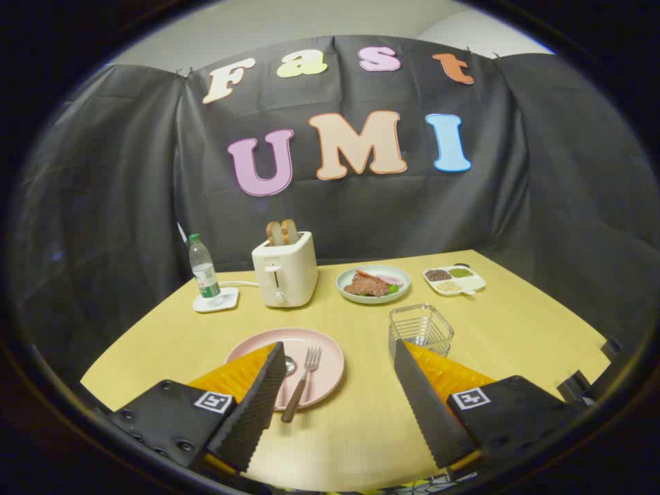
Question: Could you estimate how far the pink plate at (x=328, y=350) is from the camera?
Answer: 35.5 centimeters.

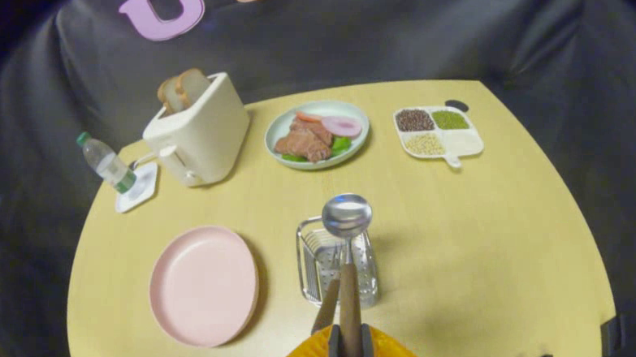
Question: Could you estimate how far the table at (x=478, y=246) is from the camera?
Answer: 30.7 centimeters.

